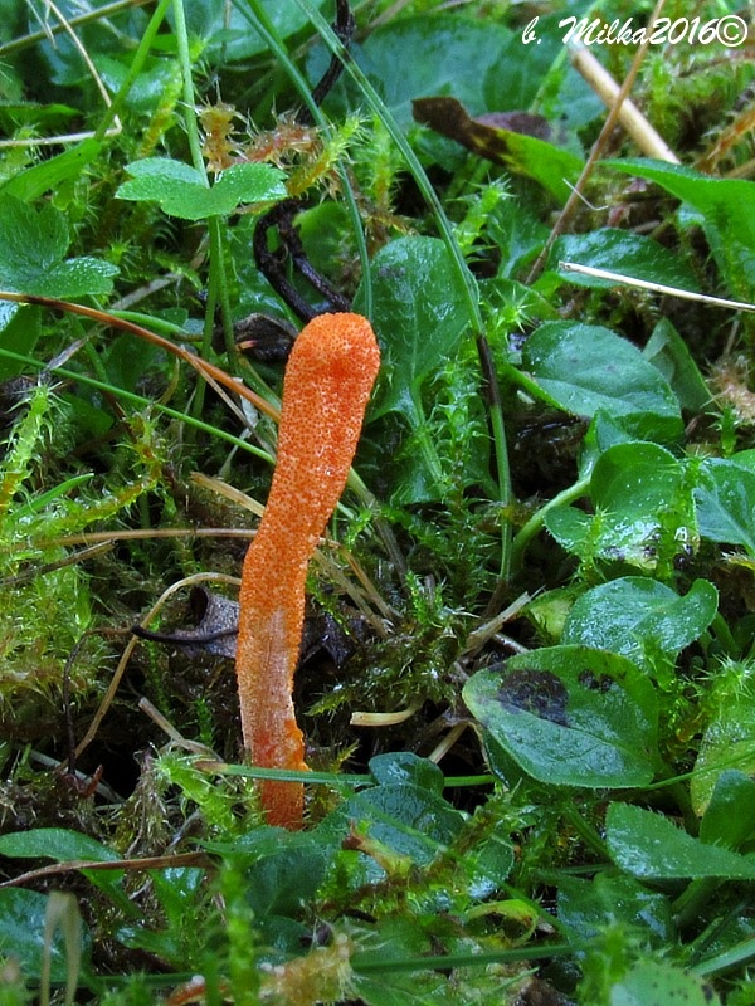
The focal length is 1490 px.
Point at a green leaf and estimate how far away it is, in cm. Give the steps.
Position in the image: (571, 717)
Opposite edges: (466, 684), (654, 742)
Size in pixels = √((654 − 466)² + (742 − 684)²) = 197 px
Physical size ≈ 1.5 cm
Depth = focal length × physical size / size in pixels = 1490 × 1.5 / 197 = 11.3 cm
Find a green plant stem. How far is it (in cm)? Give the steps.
Position in the image: (218, 291)
Opposite edges: (215, 216), (229, 360)
Size in pixels = √((229 − 215)² + (360 − 216)²) = 145 px
Physical size ≈ 1.3 cm
Depth = focal length × physical size / size in pixels = 1490 × 1.3 / 145 = 13.4 cm
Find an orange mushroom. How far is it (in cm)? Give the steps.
Position in the image: (296, 537)
Opposite edges: (269, 820), (337, 315)
Size in pixels = √((337 − 269)² + (820 − 315)²) = 510 px
Physical size ≈ 3.9 cm
Depth = focal length × physical size / size in pixels = 1490 × 3.9 / 510 = 11.4 cm
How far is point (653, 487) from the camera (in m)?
0.131
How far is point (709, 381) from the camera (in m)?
0.150
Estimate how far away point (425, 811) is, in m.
0.114
